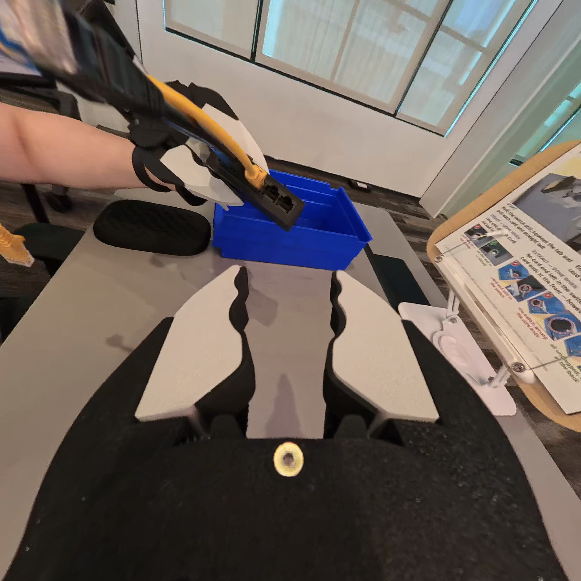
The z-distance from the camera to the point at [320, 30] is 2115 millimetres.
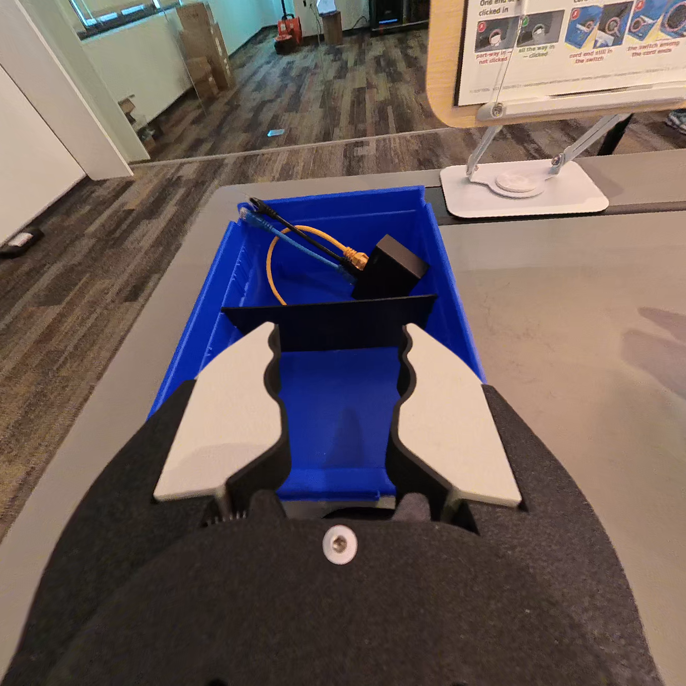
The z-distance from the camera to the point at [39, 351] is 1404 millimetres.
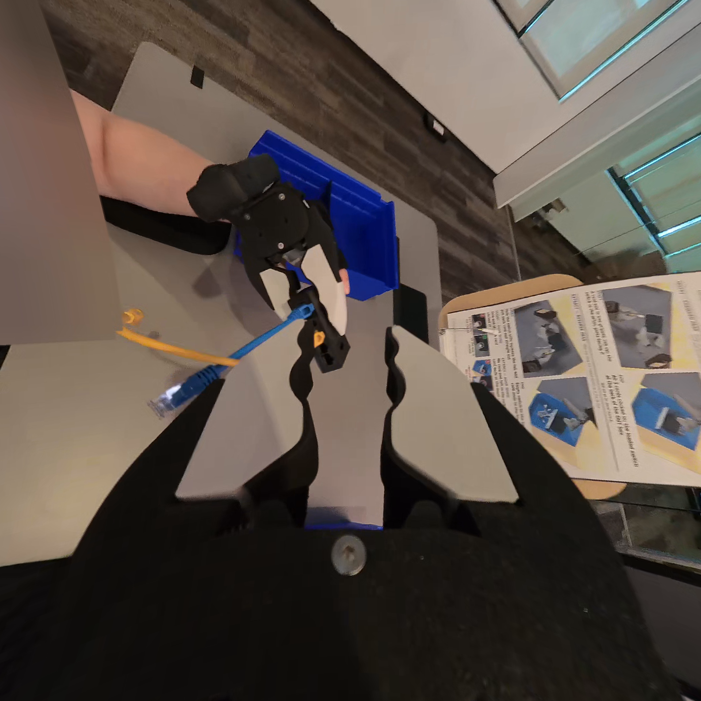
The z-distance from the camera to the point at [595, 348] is 432 millimetres.
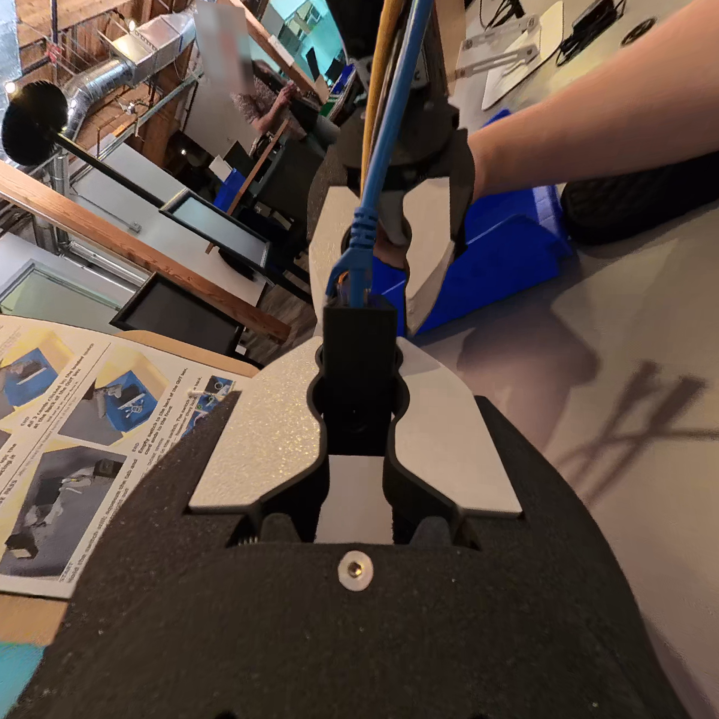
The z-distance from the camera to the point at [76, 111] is 3092 millimetres.
